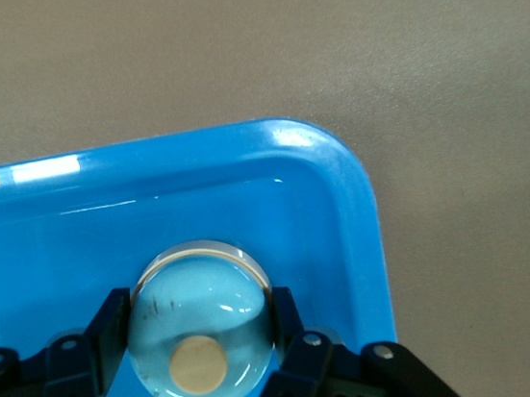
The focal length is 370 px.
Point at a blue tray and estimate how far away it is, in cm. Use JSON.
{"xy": [24, 245], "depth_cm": 16.7}
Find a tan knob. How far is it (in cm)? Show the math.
Position in the image: (197, 362)
Opposite edges: (169, 365), (227, 365)
Size in the image = 227 - 169 = 58 px
Real size: about 1.9 cm
Distance from the camera = focal length * real size / size in the image = 370 * 1.9 / 58 = 12.1 cm
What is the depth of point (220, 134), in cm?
13.2
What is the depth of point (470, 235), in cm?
16.1
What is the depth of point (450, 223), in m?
0.161
